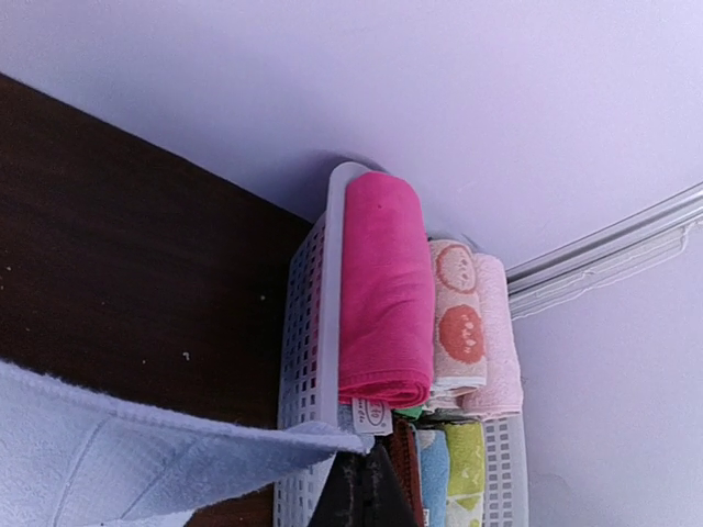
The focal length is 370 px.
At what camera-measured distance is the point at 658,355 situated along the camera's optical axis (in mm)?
324

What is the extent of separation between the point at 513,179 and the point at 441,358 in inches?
7.08

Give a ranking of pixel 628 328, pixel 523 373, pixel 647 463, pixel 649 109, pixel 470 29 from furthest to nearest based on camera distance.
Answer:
pixel 523 373, pixel 628 328, pixel 647 463, pixel 649 109, pixel 470 29

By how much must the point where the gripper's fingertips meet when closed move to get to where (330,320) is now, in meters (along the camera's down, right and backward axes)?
(-0.022, -0.017, -0.113)

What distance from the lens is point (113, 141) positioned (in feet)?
0.801

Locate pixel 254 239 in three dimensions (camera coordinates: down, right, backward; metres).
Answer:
(-0.019, -0.090, -0.319)

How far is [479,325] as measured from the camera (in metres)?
0.306

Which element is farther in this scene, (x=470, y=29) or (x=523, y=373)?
(x=523, y=373)

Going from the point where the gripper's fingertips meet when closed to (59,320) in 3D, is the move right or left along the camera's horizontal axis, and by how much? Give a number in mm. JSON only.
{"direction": "left", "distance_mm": 186}

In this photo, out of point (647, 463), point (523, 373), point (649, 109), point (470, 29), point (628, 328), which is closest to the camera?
point (470, 29)

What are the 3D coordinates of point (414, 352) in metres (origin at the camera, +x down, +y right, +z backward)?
(0.052, 0.033, -0.204)

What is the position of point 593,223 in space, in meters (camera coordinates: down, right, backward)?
(-0.046, 0.288, -0.389)

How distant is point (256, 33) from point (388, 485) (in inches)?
9.57

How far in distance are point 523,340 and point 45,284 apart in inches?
20.48

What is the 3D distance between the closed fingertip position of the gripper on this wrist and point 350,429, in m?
0.140

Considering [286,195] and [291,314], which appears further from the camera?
[286,195]

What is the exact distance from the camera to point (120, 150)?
24.7 cm

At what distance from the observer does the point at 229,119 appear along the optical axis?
0.849ft

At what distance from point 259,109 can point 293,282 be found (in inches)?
5.63

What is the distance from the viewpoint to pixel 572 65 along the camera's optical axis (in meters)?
0.216

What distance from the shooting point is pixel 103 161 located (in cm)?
23.3

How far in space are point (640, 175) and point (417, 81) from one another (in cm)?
27.4

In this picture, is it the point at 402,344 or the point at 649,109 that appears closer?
the point at 402,344

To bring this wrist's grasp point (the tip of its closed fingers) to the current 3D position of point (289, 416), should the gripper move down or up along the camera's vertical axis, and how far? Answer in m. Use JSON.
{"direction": "down", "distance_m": 0.052}

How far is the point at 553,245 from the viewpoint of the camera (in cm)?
43.1

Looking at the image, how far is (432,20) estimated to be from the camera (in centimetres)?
19.7

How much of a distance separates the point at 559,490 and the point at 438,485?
0.690 ft
